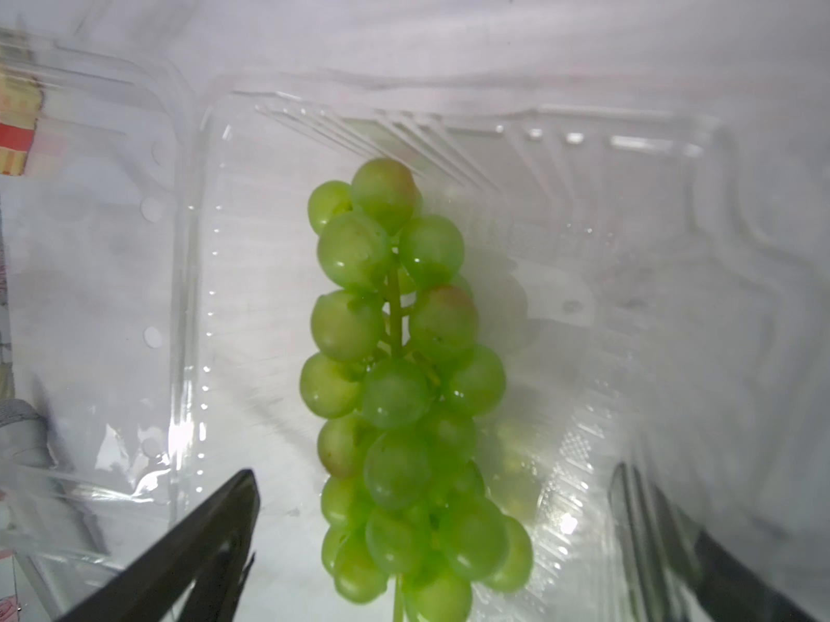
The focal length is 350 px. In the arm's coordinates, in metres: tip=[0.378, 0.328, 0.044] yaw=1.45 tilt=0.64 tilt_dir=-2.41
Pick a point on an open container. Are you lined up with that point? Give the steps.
Open container: at (616, 178)
Spot straight below the gripper: (473, 448)
Error right in the picture ≈ 0.042 m
Error up in the picture ≈ 0.081 m
Picture right, in the arm's axes = (cos(yaw), sin(yaw)) = (cos(1.45), sin(1.45)) = (0.121, 0.993)
Picture up, in the arm's axes = (-sin(yaw), cos(yaw)) = (-0.993, 0.121)
Move = error right × picture right + error up × picture up = 0.042 × (0.121, 0.993) + 0.081 × (-0.993, 0.121) = (-0.075, 0.052) m
Target = tip + move = (0.378, 0.328) + (-0.075, 0.052) = (0.303, 0.380) m
Distance to move = √((-0.075)² + 0.052²) = 0.091 m
Lined up (within 0.02 m)? 0.091 ≥ 0.02, so no
